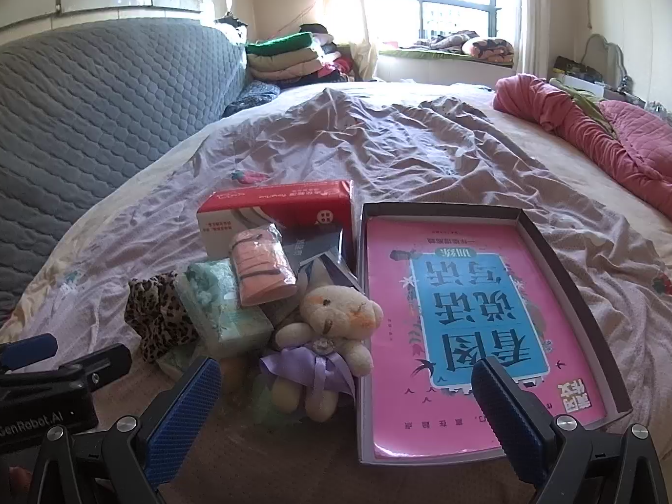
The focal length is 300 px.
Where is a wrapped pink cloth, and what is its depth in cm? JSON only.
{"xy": [262, 264], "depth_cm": 23.2}
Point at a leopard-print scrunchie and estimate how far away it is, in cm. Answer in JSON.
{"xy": [157, 311], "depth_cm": 22.9}
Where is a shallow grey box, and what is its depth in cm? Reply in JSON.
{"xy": [566, 287], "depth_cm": 26.4}
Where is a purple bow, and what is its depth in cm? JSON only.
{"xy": [320, 372], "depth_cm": 17.6}
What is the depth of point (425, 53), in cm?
231.3
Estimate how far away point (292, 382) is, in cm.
17.9
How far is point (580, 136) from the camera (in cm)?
66.7
